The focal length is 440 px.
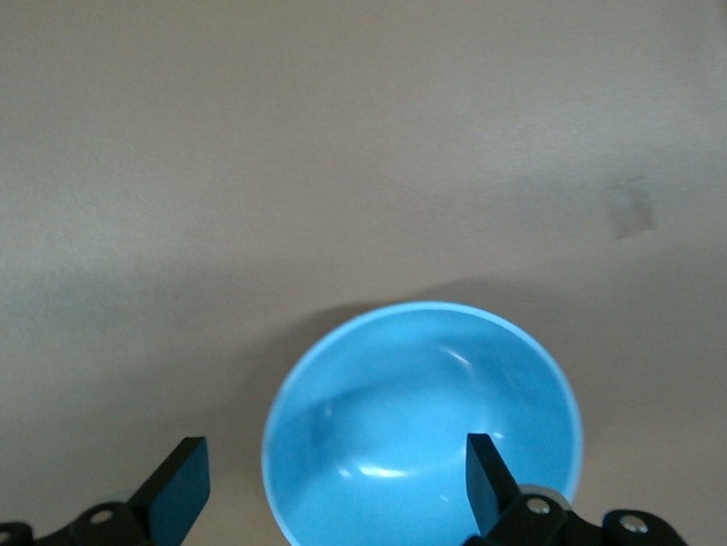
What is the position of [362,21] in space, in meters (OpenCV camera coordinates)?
(-0.002, -0.123, 0.210)

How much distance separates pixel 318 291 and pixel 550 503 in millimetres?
146

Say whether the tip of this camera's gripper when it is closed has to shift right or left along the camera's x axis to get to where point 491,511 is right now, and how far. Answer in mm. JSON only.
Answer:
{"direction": "right", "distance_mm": 44}

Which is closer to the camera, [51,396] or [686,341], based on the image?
[51,396]

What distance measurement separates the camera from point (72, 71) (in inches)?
8.02

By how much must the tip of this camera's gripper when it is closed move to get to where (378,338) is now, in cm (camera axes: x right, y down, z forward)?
(1.6, -3.3, 4.6)

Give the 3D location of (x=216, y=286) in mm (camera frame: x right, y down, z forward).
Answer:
(-75, 4, 219)

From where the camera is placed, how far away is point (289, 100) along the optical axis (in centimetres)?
21.2

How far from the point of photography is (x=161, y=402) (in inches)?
8.81

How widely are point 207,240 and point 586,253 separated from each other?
19.5 cm

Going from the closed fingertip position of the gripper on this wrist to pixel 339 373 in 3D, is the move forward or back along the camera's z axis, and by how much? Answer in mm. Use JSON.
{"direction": "forward", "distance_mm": 48}

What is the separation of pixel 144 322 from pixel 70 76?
120 mm

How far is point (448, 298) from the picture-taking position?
22.9 cm

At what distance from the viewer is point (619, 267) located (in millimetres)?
233

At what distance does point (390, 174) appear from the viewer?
21.9 cm

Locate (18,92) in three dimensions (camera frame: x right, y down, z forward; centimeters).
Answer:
(-16.2, -8.6, 20.3)

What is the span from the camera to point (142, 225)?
0.214m

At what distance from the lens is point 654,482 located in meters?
0.249

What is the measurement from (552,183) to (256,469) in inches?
8.46

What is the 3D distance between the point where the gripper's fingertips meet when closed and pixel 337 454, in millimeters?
61

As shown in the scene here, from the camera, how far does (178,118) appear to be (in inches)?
8.24

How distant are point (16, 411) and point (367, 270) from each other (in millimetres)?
190

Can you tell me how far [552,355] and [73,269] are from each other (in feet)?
0.817
